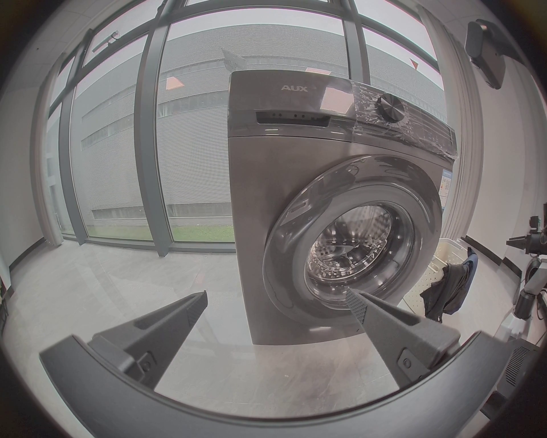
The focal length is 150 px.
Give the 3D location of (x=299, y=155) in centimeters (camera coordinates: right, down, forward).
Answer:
(4.4, -10.4, 23.0)

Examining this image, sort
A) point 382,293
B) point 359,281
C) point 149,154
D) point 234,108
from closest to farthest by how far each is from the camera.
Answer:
point 234,108 < point 382,293 < point 359,281 < point 149,154

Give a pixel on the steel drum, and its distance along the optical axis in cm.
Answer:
(357, 251), 42.8 cm

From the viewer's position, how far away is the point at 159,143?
0.832 metres

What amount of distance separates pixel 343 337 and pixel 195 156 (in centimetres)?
130.0

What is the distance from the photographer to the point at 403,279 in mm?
318

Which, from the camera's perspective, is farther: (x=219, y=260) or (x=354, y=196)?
(x=219, y=260)

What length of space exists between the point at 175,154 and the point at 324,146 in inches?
41.78

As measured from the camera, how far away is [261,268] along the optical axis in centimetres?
31.7

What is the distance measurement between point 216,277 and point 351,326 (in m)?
0.767

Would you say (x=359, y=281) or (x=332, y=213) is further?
(x=359, y=281)

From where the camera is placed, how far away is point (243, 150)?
0.747ft

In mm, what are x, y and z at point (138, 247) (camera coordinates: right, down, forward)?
(-1216, 256, 1047)

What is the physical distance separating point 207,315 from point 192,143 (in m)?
1.031

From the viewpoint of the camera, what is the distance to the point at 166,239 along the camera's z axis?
103.8 centimetres

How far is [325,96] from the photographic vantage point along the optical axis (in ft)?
0.617

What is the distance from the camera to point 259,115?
0.204m

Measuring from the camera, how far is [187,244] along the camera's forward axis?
3.608 ft
